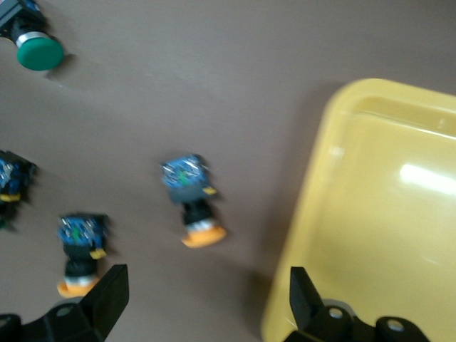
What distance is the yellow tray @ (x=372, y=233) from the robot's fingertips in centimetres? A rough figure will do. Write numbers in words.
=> seventeen centimetres
